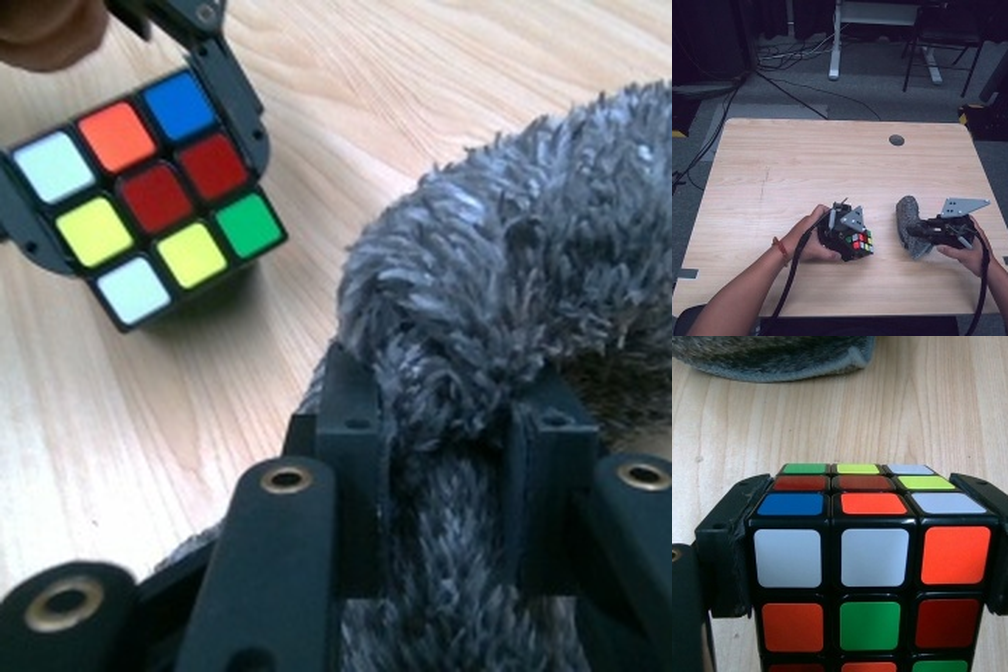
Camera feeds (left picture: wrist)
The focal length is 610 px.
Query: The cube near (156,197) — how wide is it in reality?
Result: around 54 mm
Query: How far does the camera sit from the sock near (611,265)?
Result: around 80 mm
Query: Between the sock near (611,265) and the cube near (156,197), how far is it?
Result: around 131 mm
